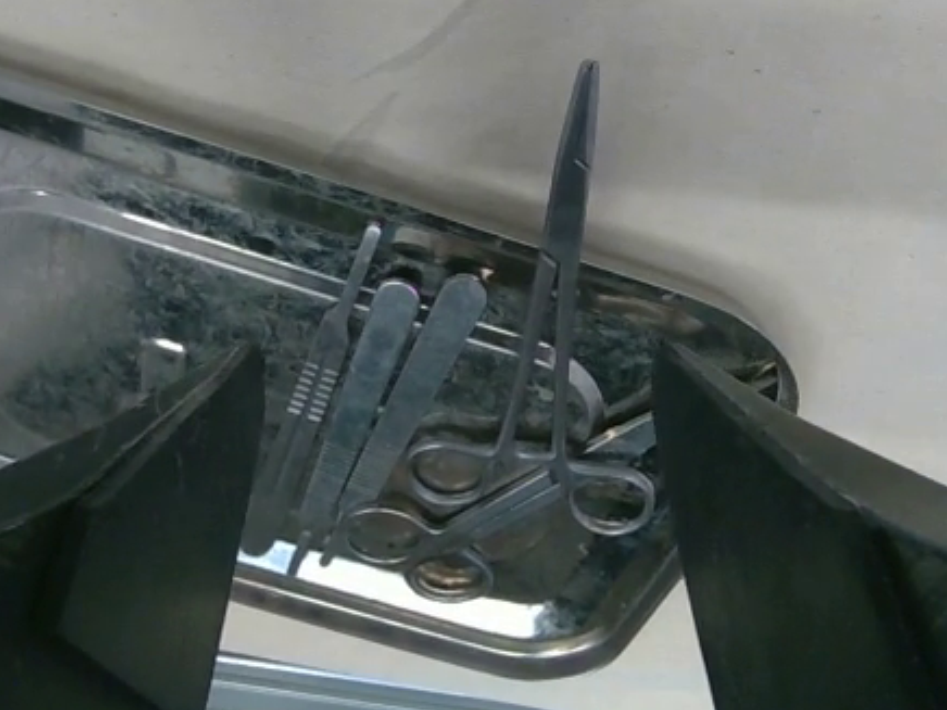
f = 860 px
From the fingertips, the distance to the thin metal instrument at 281,474 comes to 11.9 centimeters.
In the pointing direction, the distance still to close between the jaws and the scissors at 502,459 is 2.6 centimeters.
In the photo, the scissors at 502,459 is found to the right of the gripper.
